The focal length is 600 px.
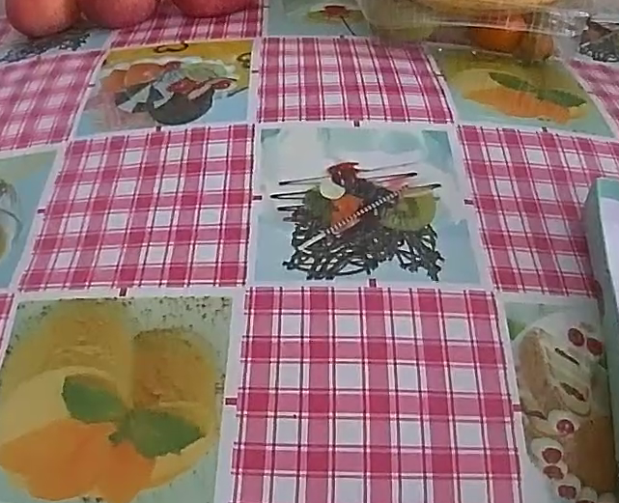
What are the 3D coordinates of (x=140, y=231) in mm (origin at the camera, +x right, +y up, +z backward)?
(-92, 13, -320)

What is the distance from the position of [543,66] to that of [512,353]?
27.4 centimetres

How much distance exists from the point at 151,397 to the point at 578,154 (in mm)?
300

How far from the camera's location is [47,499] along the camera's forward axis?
21.8 cm

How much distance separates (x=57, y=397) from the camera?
9.91 inches

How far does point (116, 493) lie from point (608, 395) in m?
0.233

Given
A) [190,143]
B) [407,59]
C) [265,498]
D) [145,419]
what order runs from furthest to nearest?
[407,59], [190,143], [145,419], [265,498]

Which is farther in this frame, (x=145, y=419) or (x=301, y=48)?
(x=301, y=48)

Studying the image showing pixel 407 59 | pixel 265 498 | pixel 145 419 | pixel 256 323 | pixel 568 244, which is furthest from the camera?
pixel 407 59

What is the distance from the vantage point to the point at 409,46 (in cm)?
44.8

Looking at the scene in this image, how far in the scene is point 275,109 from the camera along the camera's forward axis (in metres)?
0.382

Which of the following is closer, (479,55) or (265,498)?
(265,498)

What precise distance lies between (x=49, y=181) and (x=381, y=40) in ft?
0.908

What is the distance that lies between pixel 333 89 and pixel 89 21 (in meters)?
0.269

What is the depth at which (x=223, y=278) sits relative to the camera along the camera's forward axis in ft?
0.973

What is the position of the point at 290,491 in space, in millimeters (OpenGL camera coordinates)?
(-6, -96, -225)

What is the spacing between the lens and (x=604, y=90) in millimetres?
417

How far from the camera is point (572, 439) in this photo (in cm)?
24.1

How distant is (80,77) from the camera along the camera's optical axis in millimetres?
422

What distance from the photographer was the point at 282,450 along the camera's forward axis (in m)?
0.237

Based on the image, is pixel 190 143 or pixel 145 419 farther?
pixel 190 143

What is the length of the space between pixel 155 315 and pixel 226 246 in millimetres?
54

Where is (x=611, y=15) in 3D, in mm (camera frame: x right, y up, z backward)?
(310, 253, -515)
